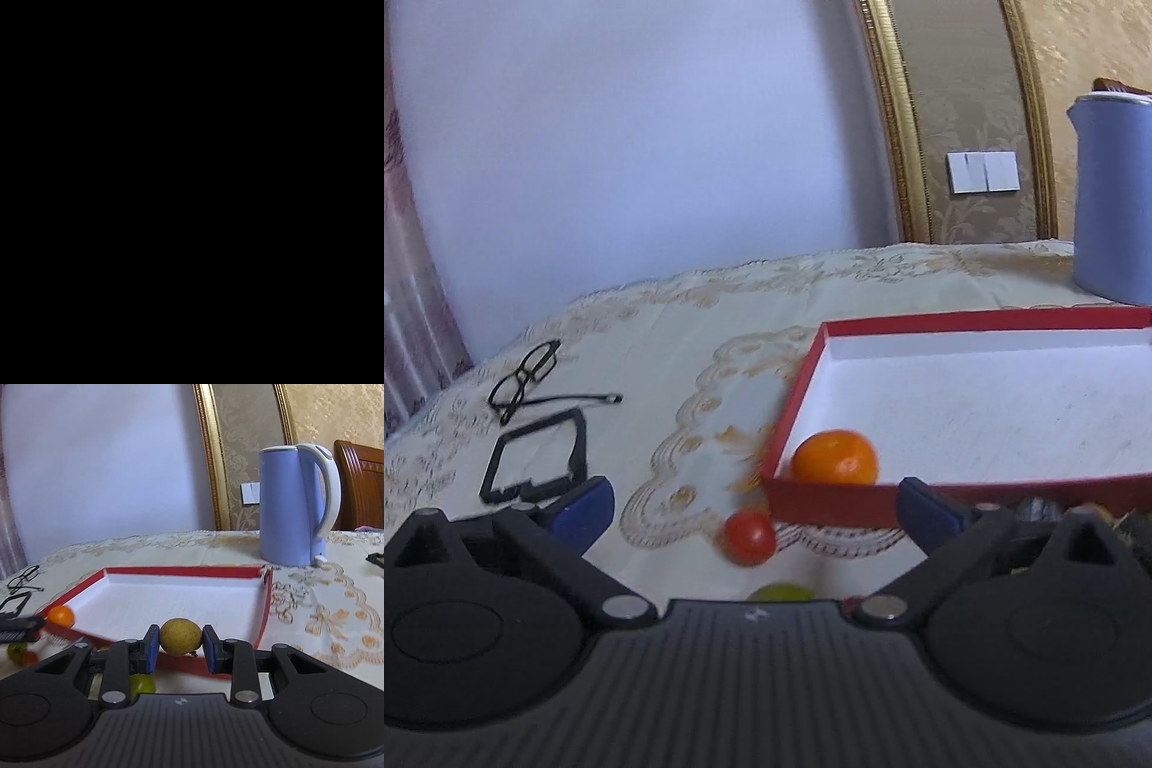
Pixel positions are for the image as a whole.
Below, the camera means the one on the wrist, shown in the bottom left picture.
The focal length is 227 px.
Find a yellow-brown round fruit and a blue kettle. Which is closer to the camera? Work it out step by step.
Yellow-brown round fruit: pixel (180, 636), depth ≈ 12.7 cm
Blue kettle: pixel (293, 504), depth ≈ 36.6 cm
Comparison: 12.7 < 36.6
Closer: yellow-brown round fruit
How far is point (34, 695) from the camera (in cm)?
4.9
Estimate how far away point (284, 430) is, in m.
0.757
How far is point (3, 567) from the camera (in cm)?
113.0
